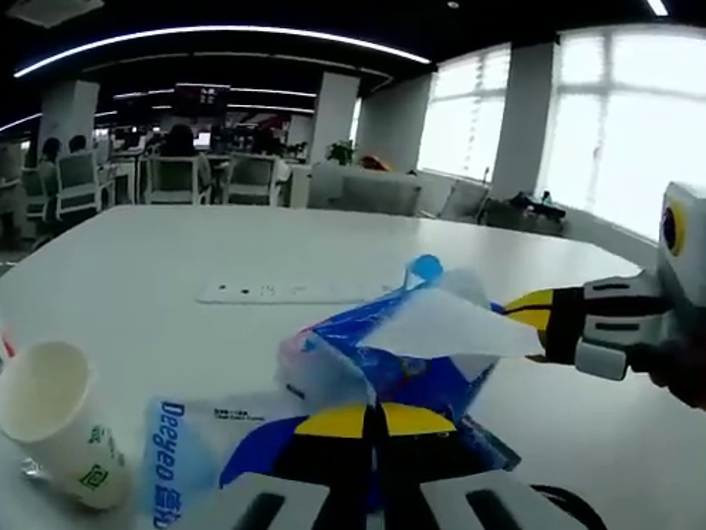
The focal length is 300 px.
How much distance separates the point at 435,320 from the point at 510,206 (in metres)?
2.269

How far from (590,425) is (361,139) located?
5.695 m

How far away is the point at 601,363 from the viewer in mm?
118

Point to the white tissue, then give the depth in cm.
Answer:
(436,326), 13.5 cm

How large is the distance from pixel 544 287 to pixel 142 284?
0.732m

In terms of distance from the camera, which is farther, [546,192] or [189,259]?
[546,192]

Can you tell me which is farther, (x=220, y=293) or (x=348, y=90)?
(x=348, y=90)

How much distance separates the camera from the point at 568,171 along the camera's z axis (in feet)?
5.913

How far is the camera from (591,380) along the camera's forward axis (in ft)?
0.851

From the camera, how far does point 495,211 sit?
2190mm

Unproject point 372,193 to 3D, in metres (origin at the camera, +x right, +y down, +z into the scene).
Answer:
(0.071, -0.261, 1.083)

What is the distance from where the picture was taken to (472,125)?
2.999 meters

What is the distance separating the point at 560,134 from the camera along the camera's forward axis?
184.6 cm

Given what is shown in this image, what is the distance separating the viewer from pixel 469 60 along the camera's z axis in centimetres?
295.7

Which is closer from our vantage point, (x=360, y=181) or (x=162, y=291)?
(x=162, y=291)

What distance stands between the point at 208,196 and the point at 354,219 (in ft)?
5.879

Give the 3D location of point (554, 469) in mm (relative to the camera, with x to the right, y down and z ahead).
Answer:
(153, 165, 154)

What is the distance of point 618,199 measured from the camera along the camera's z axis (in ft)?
4.542
